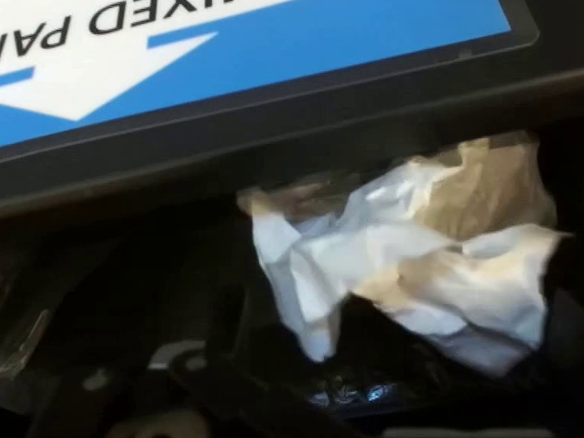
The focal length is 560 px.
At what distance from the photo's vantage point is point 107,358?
0.36 m

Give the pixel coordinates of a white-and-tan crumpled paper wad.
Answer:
[417, 255]

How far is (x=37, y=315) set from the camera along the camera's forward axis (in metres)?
0.36

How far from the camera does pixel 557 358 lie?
0.16 meters

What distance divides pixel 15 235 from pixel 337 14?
0.13 m

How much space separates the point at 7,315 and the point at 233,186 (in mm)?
242

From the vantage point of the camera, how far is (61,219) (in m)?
0.19

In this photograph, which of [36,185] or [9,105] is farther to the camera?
[9,105]

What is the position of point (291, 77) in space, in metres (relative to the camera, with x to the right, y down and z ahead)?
(0.000, -0.045, 0.178)

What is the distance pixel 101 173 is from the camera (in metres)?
0.18

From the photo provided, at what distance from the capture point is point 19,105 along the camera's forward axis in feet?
0.66

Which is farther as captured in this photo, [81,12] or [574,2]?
[81,12]

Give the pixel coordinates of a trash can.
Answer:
(270, 136)

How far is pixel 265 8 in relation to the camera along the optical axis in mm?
198

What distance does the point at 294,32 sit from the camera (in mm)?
188

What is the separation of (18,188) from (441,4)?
0.15 m

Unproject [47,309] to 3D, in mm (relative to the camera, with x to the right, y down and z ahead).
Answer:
(-161, 59, 371)

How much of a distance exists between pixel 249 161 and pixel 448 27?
74mm

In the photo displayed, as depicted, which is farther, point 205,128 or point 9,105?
point 9,105
